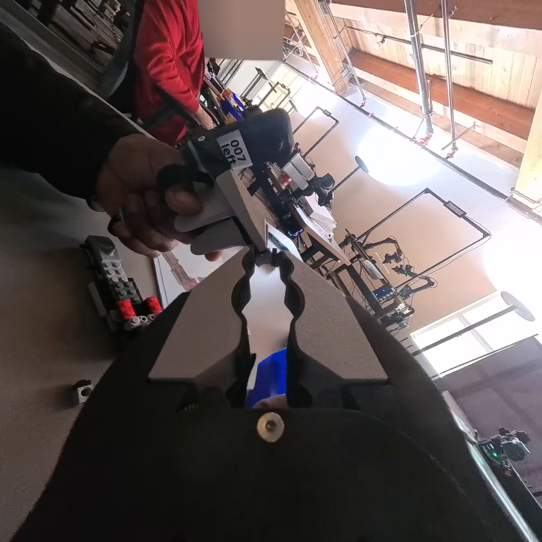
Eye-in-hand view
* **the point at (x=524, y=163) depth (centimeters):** 245.0
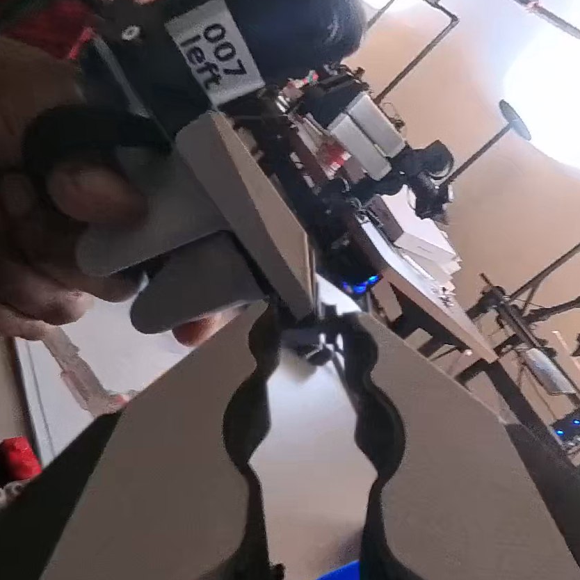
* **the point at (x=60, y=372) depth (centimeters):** 28.0
